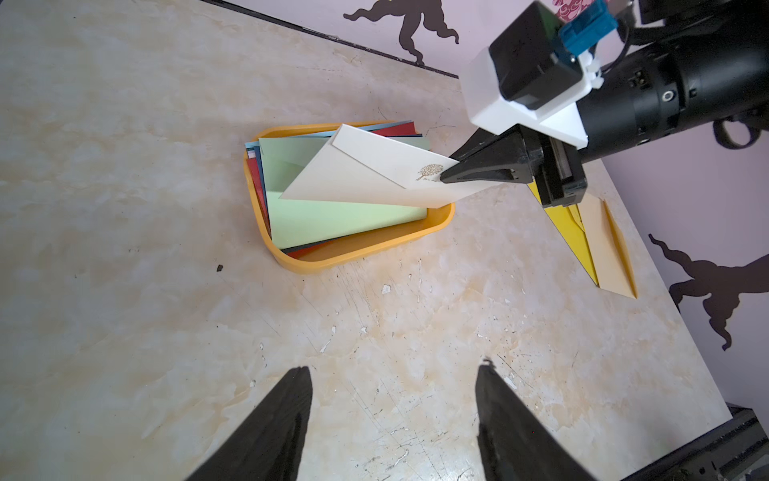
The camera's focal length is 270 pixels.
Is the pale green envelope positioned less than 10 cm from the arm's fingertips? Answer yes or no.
No
